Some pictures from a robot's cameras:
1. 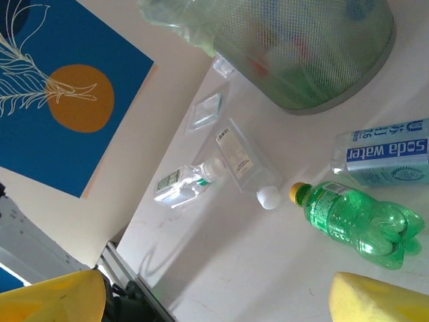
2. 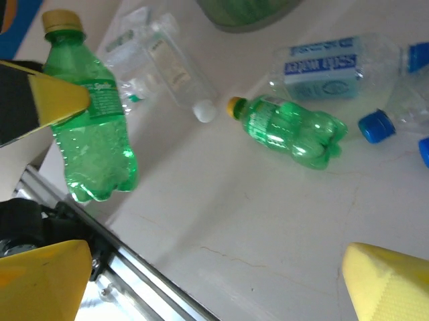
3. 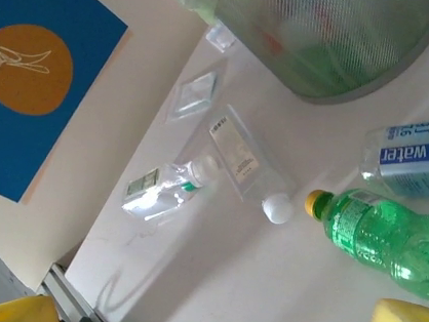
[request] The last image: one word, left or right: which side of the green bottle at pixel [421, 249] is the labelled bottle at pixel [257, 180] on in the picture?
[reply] Left.
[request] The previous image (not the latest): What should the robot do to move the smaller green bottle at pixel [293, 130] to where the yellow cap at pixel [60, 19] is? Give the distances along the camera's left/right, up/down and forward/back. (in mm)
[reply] Left by 210 mm, up by 82 mm, back by 73 mm.
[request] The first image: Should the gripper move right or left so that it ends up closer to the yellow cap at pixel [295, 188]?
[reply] Right.
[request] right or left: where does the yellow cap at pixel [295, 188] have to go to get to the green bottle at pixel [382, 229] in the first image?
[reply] Right.
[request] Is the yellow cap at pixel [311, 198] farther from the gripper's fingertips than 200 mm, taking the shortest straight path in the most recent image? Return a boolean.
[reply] True
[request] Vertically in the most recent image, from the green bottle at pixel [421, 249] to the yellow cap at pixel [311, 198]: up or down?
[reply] Up.
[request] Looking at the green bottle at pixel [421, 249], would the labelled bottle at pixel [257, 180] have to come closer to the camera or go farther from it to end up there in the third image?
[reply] Closer.
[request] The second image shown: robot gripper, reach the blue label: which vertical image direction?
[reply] Up.
